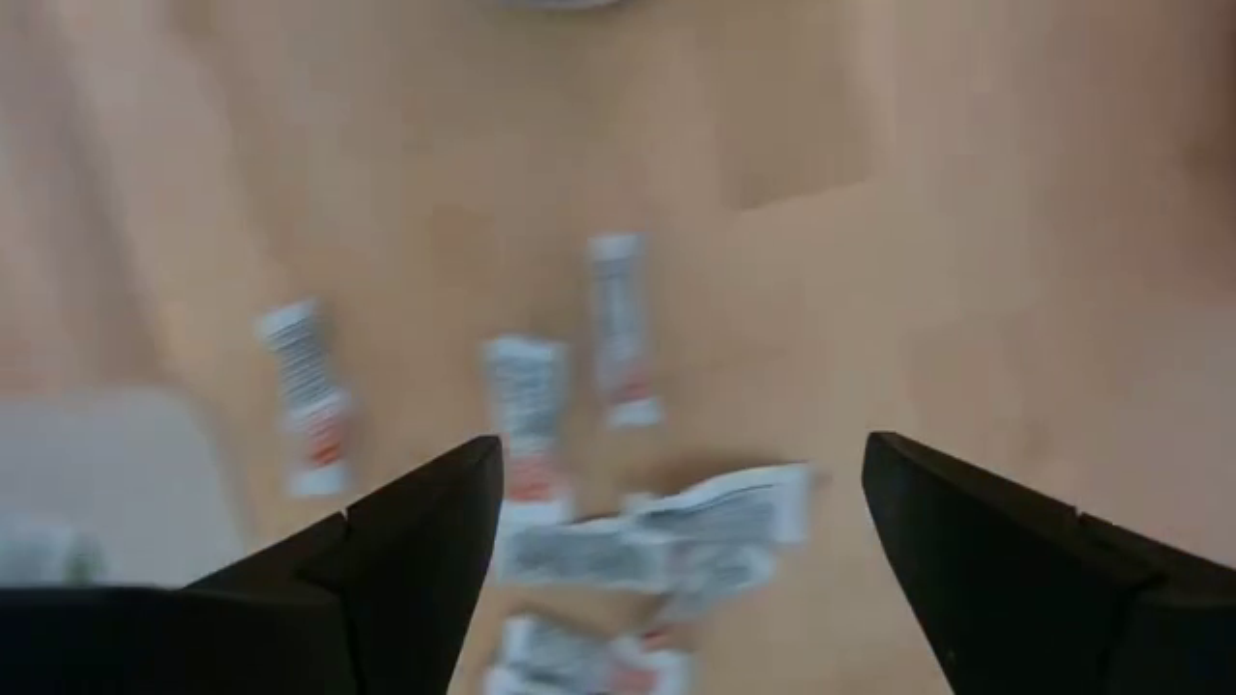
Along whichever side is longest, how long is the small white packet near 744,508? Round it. It measures roughly 6 centimeters.
